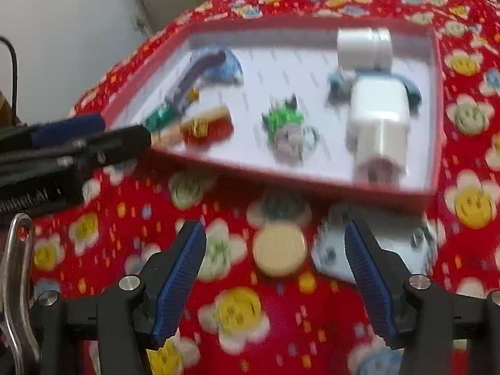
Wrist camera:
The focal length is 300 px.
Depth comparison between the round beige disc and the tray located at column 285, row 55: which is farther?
The tray.
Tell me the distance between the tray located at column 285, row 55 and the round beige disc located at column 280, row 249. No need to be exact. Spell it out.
Eight inches.
